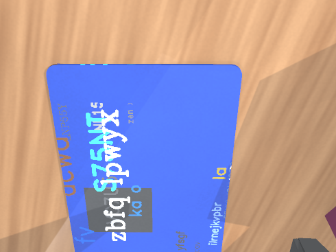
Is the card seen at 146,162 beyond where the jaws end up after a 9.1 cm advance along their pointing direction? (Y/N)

N

